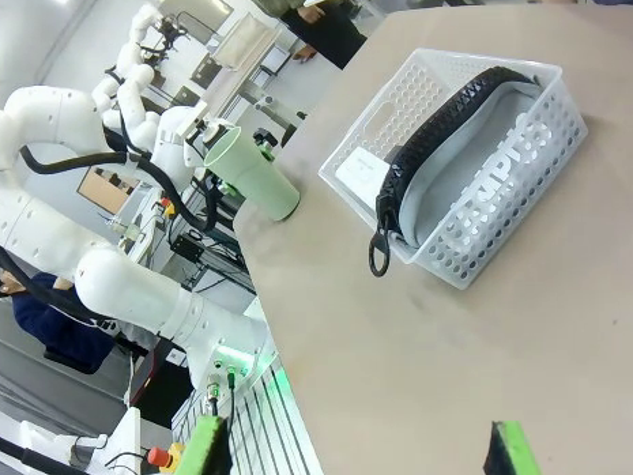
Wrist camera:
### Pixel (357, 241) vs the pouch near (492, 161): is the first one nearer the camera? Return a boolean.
false

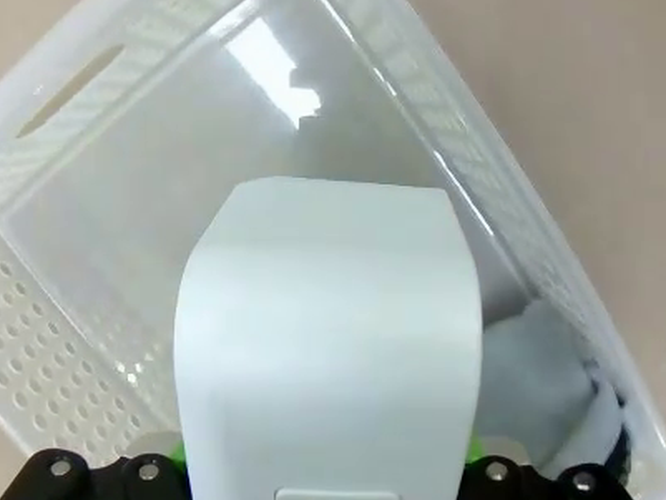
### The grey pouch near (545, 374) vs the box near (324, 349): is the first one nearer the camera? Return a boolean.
false

